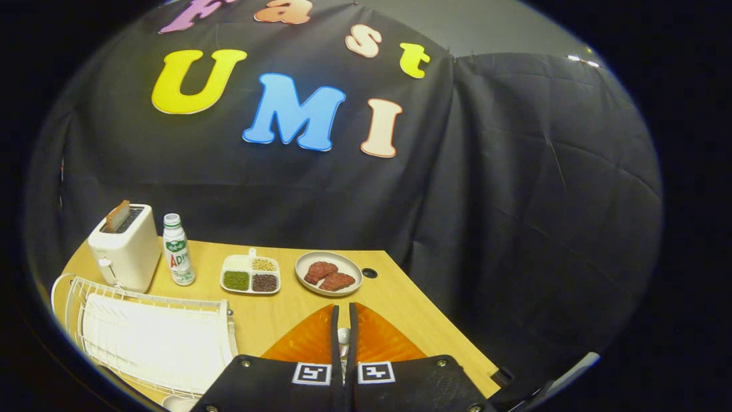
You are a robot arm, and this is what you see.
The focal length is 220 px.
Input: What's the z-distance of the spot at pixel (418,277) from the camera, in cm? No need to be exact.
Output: about 104 cm
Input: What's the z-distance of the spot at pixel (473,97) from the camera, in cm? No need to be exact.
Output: about 92 cm
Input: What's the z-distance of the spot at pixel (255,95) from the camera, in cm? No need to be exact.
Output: about 59 cm
